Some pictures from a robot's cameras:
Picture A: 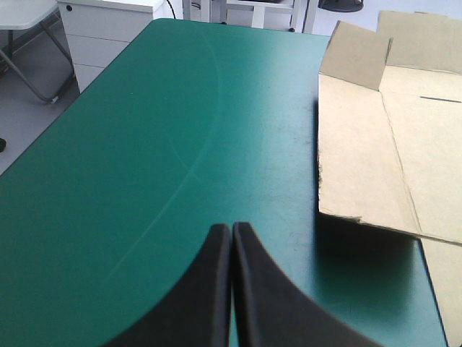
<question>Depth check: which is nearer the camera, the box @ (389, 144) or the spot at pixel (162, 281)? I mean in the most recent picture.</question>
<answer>It's the spot at pixel (162, 281).</answer>
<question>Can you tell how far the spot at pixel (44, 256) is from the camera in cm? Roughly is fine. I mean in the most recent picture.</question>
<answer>Estimated at 29cm.</answer>
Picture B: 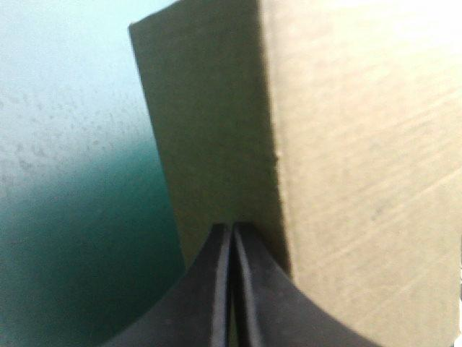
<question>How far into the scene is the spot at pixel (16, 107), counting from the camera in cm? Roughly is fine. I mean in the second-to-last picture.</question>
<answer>Roughly 171cm.</answer>
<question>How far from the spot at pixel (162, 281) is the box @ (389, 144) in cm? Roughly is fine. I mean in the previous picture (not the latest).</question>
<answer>It's about 31cm.</answer>
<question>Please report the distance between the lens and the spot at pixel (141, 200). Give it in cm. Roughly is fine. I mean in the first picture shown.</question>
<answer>34cm.</answer>
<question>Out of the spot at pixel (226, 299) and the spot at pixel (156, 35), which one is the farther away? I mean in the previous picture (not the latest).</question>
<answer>The more distant is the spot at pixel (156, 35).</answer>
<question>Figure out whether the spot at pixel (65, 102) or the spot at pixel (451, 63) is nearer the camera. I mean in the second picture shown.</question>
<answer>The spot at pixel (451, 63), by the look of it.</answer>
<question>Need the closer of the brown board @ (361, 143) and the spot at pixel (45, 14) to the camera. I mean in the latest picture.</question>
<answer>The brown board @ (361, 143) sits closer.</answer>
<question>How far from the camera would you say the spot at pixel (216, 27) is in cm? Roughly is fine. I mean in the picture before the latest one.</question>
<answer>Roughly 68cm from the viewpoint.</answer>
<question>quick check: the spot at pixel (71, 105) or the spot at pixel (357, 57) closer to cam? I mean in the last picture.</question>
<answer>It's the spot at pixel (357, 57).</answer>
